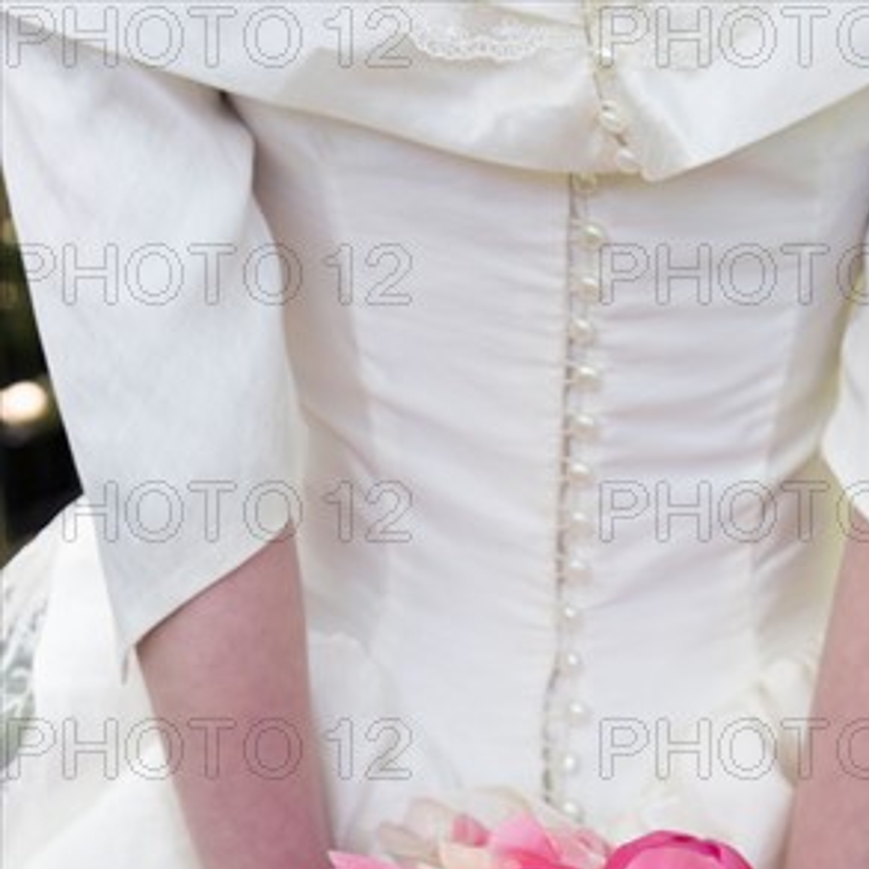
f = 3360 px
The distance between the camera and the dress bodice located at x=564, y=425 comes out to 1.38 metres.
